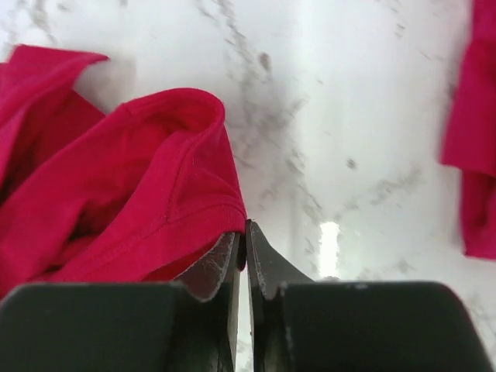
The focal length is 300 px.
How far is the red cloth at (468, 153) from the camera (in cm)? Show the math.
Real size ≈ 12.8 cm
Opposite edges: (468, 46), (468, 254)
Size in pixels = 254 - 46 = 208 px
Depth = focal length × real size / size in pixels = 300 × 12.8 / 208 = 18.5 cm
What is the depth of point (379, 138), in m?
0.206
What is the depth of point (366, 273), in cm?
20.7
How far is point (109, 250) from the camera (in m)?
0.177
